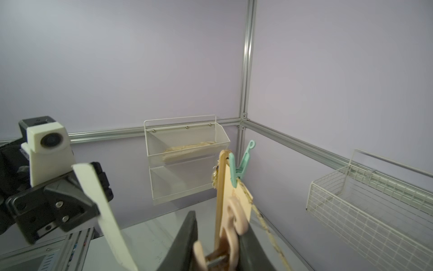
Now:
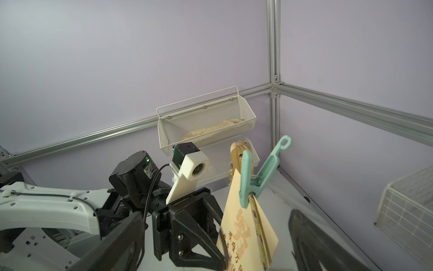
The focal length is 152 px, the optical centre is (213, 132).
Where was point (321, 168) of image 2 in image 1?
[272, 187]
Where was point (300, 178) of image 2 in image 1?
[256, 197]
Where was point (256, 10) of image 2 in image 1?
[235, 64]
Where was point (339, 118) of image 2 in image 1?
[285, 148]
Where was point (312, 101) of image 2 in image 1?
[269, 135]
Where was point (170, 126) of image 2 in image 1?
[152, 139]
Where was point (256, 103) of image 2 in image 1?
[228, 131]
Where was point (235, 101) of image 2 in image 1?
[212, 127]
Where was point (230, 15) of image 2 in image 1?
[217, 62]
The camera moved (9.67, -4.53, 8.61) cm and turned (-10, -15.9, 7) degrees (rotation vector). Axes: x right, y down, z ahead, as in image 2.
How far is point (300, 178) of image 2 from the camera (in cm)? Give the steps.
In image 1: (256, 197)
Lens distortion: small, but non-square pixels can throw off triangulation
Estimated depth ≈ 66.2 cm
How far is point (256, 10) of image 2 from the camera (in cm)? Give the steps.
In image 1: (235, 64)
Lens distortion: small, but non-square pixels can throw off triangulation
Estimated depth ≈ 52.8 cm
